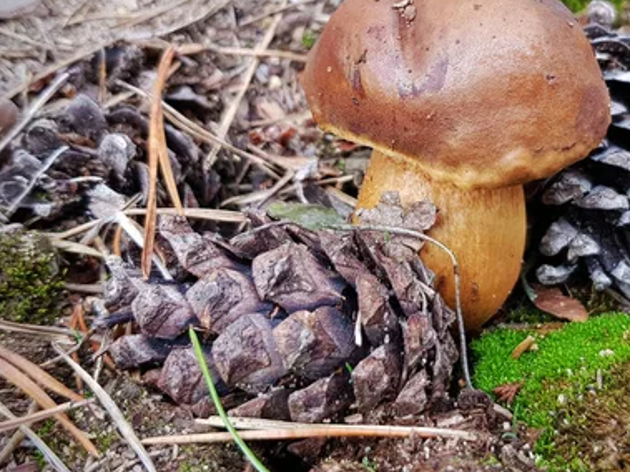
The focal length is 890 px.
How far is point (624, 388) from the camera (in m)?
0.13
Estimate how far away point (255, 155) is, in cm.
17.7
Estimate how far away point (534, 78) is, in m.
0.13
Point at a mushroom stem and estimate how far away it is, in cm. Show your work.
Location: (461, 231)
Edge pixels: (376, 150), (512, 286)
Size in pixels = sqrt((512 - 376)^2 + (286 - 150)^2) = 192 px
Actual size ≈ 3.1 cm
Depth = focal length * actual size / size in pixels = 890 * 3.1 / 192 = 14.4 cm
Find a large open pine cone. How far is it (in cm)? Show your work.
Location: (293, 319)
Edge pixels: (110, 309), (449, 326)
Size in pixels = sqrt((449 - 110)^2 + (326 - 309)^2) = 339 px
Actual size ≈ 4.7 cm
Depth = focal length * actual size / size in pixels = 890 * 4.7 / 339 = 12.3 cm
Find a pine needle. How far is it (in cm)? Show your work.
Location: (158, 162)
Edge pixels: (148, 278), (167, 47)
Size in pixels = sqrt((167 - 148)^2 + (278 - 47)^2) = 232 px
Actual size ≈ 4.1 cm
Depth = focal length * actual size / size in pixels = 890 * 4.1 / 232 = 15.7 cm
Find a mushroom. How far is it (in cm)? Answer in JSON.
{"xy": [461, 107], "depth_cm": 12.9}
